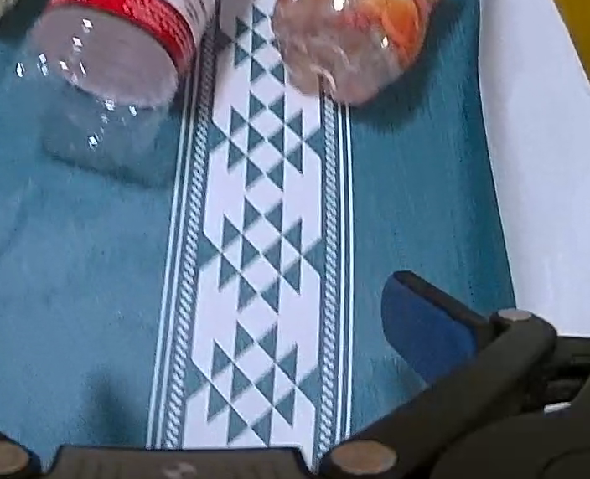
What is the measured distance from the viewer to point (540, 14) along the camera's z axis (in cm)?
21.6

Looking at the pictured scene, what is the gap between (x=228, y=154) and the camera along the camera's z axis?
0.246 meters

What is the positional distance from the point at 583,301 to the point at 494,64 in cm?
9.6

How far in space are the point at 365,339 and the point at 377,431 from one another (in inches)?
6.21

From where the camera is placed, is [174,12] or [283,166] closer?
[174,12]

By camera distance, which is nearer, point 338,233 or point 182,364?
point 182,364

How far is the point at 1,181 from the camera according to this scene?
0.235m

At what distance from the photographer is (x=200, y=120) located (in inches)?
9.86

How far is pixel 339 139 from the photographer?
0.827 ft

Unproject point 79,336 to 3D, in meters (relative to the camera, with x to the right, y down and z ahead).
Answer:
(-0.077, 0.037, 0.217)

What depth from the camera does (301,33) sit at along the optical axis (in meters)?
0.227

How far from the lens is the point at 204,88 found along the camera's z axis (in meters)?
0.256

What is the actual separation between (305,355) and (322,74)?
4.24 inches

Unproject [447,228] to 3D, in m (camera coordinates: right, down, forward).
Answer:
(0.059, -0.003, 0.240)

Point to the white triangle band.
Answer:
(252, 201)

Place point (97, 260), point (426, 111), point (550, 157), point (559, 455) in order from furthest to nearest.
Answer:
1. point (426, 111)
2. point (97, 260)
3. point (550, 157)
4. point (559, 455)

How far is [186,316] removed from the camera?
0.223m

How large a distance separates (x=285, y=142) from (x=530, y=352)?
17.8cm
